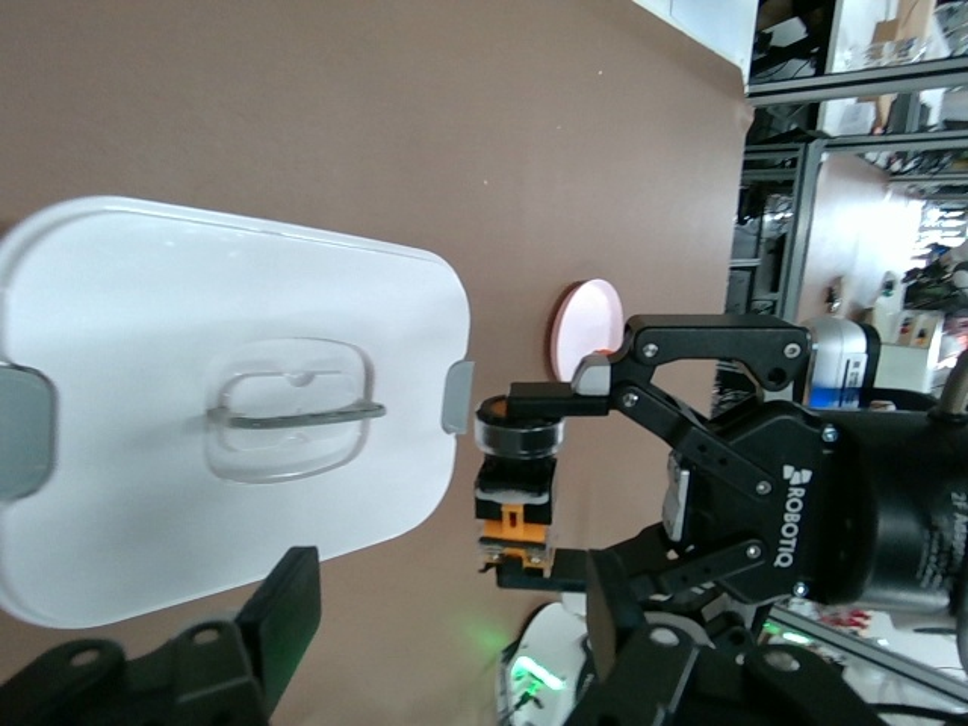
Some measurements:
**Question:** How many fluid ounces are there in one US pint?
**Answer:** 16 US fluid ounces

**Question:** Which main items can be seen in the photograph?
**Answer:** The photograph shows a white lid with a handle, a round flat disc, black robotic grippers, a small component with an orange section, a white device with a glowing light, and metal framing in the background.

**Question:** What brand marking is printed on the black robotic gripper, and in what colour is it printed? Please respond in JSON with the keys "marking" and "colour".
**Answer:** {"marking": "ROBOTIQ", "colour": "white"}

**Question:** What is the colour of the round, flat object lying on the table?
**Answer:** The round, flat object is pale pink.

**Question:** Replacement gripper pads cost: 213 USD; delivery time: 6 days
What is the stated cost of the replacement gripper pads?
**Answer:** 213 USD

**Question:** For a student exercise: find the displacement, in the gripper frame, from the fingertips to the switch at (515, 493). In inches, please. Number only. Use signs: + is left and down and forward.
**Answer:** -0.8, -0.6, 1.8

